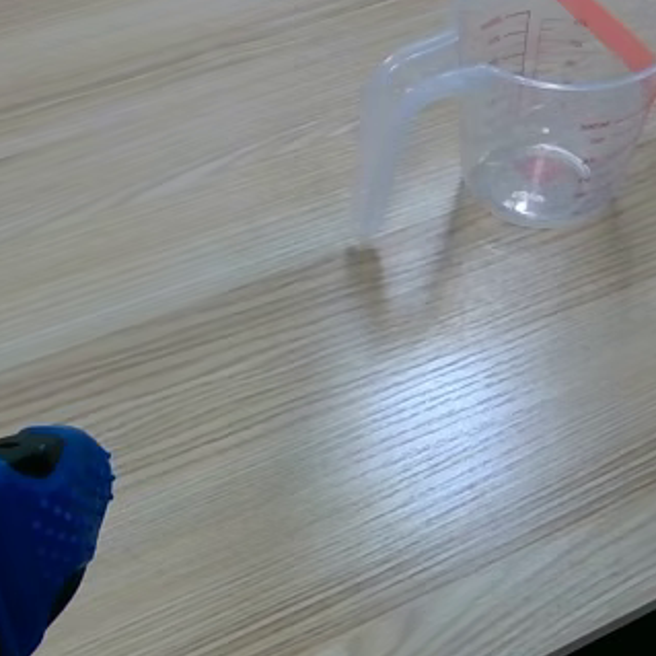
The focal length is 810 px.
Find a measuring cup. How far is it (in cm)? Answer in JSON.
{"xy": [554, 105], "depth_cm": 30.6}
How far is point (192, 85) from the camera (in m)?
0.444
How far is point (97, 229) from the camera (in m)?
0.384
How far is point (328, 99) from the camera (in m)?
0.433
